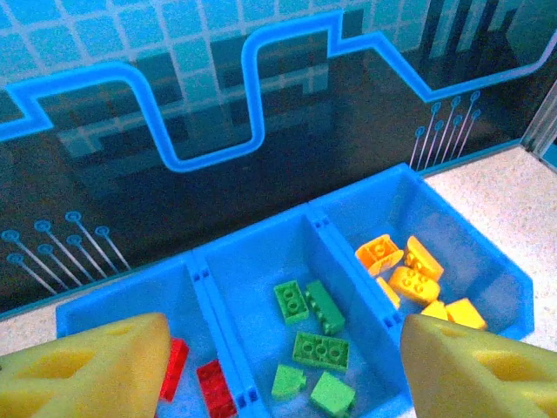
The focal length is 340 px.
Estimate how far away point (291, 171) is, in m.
0.507
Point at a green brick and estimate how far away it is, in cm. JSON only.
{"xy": [322, 352], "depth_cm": 40.0}
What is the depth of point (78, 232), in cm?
44.2
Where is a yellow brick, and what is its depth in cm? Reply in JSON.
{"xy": [461, 311], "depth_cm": 40.3}
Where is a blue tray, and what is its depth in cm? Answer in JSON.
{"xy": [213, 289], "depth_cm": 35.9}
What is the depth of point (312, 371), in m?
0.398
